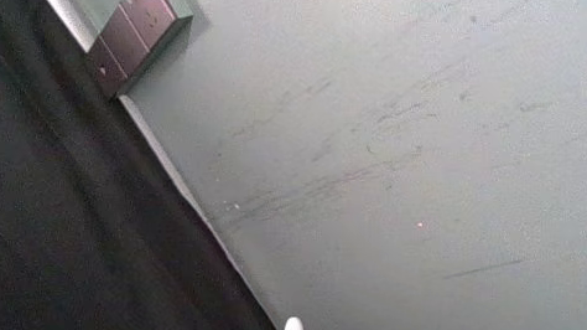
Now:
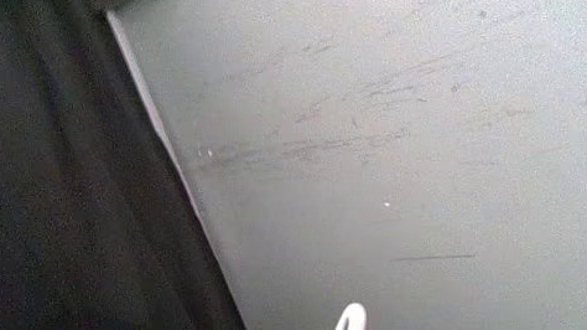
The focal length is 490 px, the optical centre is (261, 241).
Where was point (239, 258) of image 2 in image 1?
[285, 303]
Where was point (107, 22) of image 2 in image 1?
[120, 105]
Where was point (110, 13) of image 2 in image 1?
[123, 95]
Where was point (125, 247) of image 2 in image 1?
[172, 312]
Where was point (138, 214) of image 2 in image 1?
[178, 277]
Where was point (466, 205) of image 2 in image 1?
[502, 210]
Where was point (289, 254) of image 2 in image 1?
[333, 291]
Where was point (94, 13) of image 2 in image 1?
[108, 98]
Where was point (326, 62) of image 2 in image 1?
[330, 98]
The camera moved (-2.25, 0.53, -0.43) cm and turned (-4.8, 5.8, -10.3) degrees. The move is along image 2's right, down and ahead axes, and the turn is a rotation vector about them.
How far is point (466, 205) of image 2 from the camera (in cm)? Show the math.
Same point in image 1: (502, 210)
Lens distortion: small
With the camera's turn undone = (502, 210) rotated by (4.8, -5.8, 10.3) degrees = (450, 209)
Disparity in x = 450 − 466 = -16 px
Pixels from centre = 450 − 261 = 189 px
Depth = (focal length × move right − pixels from centre × move ahead) ÷ disparity = (490 × (-2.25) − 189 × (-0.43)) ÷ (-16) = (-1102.5 − (-81.27)) ÷ (-16) = -1021.23 ÷ (-16) = 63.8 cm
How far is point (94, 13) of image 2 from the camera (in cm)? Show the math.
Same point in image 1: (108, 98)
Lens distortion: small
With the camera's turn undone = (108, 98) rotated by (4.8, -5.8, 10.3) degrees = (80, 15)
Disparity in x = 80 − 94 = -14 px
Pixels from centre = 80 − 261 = -181 px
Depth = (focal length × move right − pixels from centre × move ahead) ÷ disparity = (490 × (-2.25) − (-181) × (-0.43)) ÷ (-14) = (-1102.5 − 77.83) ÷ (-14) = -1180.33 ÷ (-14) = 84.3 cm
